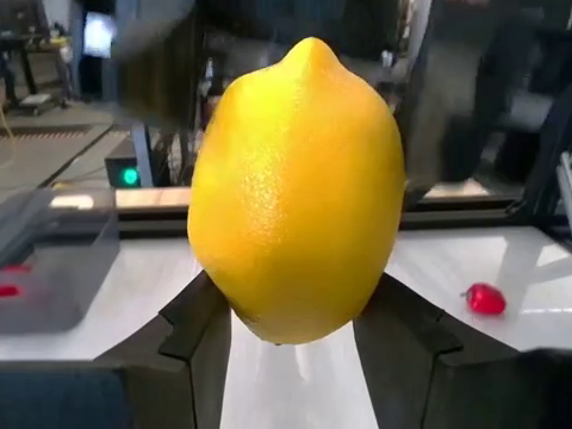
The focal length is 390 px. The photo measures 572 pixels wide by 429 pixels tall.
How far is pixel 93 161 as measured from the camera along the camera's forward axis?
3174 millimetres

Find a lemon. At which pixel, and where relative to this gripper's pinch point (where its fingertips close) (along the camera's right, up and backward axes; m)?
(297, 190), offset (0.000, 0.024, 0.046)

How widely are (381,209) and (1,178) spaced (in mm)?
3637

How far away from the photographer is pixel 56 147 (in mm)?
3541

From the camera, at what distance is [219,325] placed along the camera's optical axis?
79mm

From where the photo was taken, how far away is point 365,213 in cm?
6.8

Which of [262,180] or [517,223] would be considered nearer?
[262,180]

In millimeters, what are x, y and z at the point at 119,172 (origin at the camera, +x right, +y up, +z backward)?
(-921, 234, -2070)

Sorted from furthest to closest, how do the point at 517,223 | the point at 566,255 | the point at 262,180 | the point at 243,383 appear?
the point at 517,223 → the point at 566,255 → the point at 243,383 → the point at 262,180

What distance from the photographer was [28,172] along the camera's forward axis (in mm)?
3008

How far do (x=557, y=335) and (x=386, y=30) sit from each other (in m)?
0.367

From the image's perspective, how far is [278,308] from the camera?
72mm

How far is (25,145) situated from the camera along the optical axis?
11.764ft

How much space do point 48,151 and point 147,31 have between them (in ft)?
13.139

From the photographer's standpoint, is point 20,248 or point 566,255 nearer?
point 20,248

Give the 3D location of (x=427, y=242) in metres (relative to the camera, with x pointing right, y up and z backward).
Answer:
(0.185, -0.037, -0.523)

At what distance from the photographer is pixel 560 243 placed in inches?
20.69
